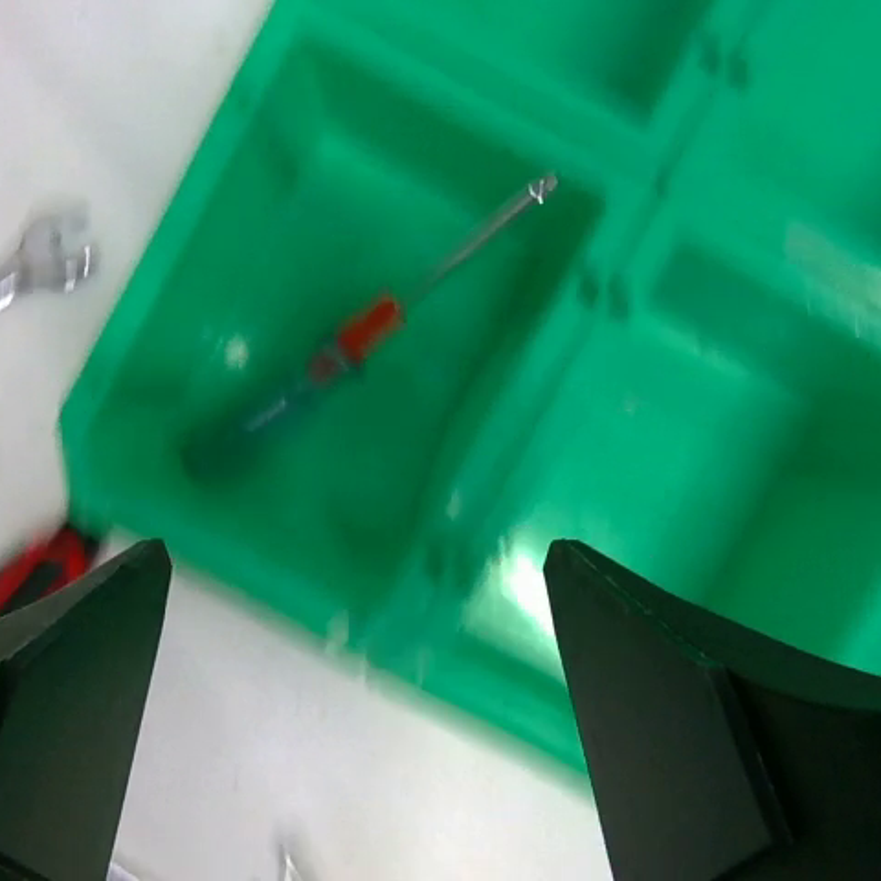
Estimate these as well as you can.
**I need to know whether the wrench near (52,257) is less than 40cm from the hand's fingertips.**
yes

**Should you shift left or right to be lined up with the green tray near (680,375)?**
right

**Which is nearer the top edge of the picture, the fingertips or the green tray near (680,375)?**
the green tray near (680,375)

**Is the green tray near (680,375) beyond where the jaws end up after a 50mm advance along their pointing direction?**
yes

